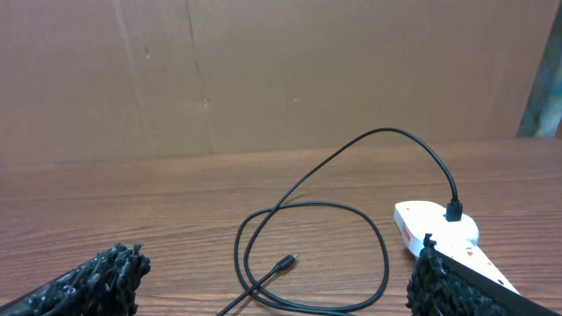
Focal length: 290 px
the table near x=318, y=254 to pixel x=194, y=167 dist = 35 centimeters
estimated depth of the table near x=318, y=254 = 34 centimeters
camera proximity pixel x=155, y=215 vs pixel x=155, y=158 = pixel x=155, y=215
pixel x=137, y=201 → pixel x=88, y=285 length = 46 centimeters
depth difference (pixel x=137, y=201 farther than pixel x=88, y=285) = 42 centimeters
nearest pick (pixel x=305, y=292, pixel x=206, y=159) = pixel x=305, y=292
